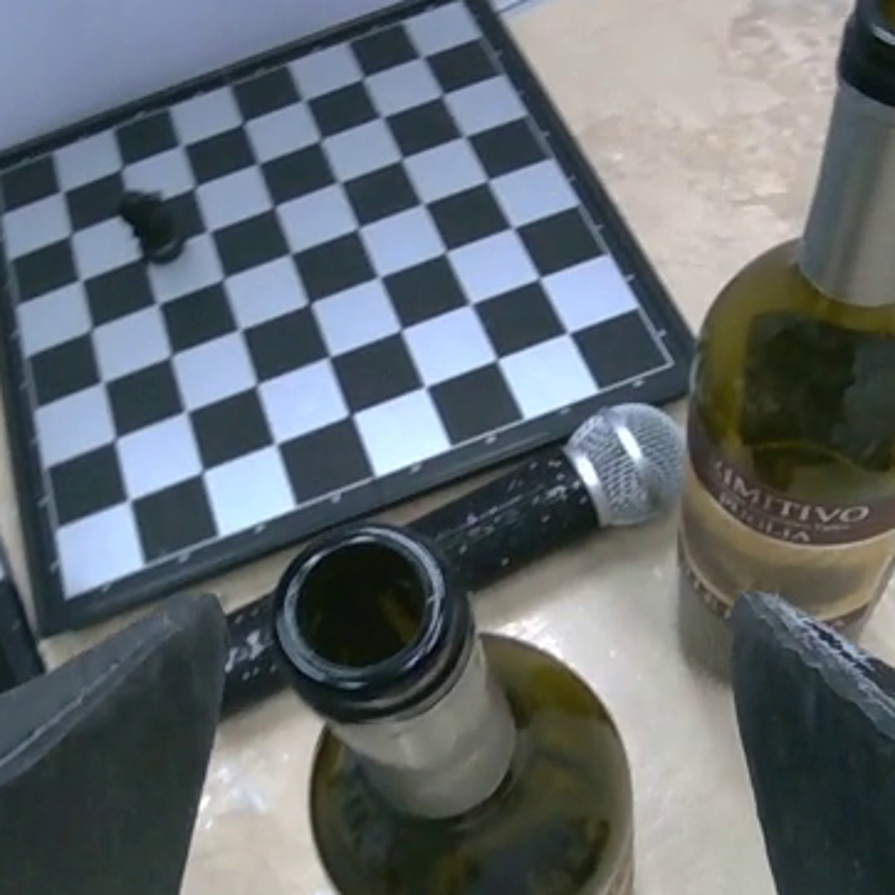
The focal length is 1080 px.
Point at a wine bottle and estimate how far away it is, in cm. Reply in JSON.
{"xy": [470, 792], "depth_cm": 19.6}
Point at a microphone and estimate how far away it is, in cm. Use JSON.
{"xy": [594, 485], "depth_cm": 43.8}
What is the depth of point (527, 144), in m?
0.560
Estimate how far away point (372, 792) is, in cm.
21.6
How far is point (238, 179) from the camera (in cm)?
57.4
